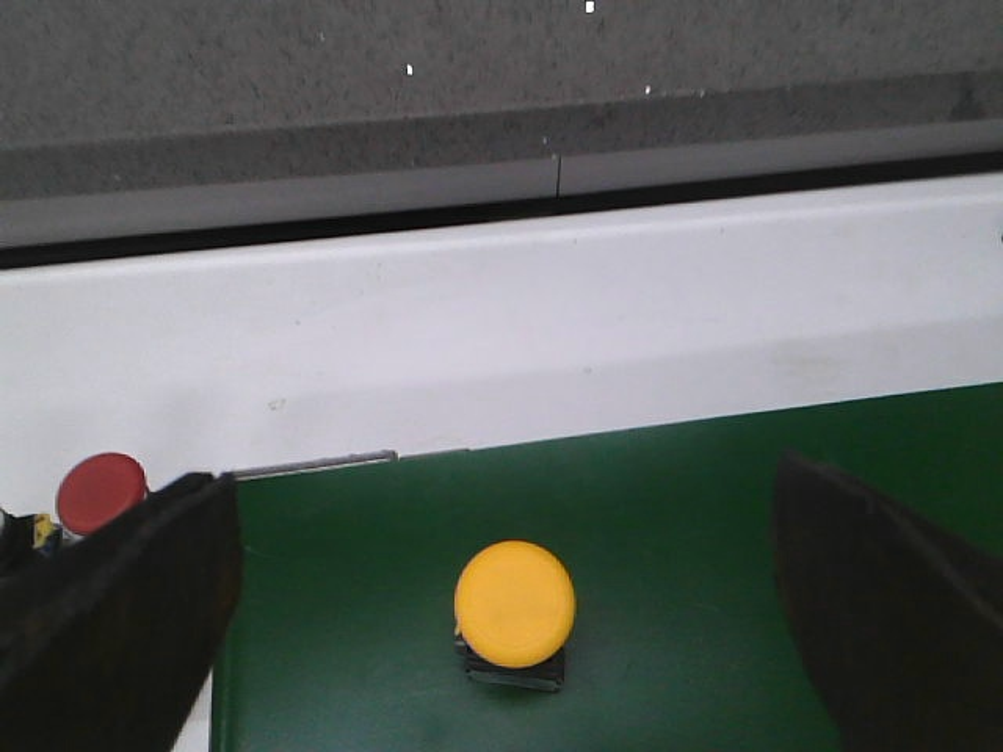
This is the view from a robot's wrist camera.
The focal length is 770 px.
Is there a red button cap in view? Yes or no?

yes

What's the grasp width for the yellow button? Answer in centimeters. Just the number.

3.9

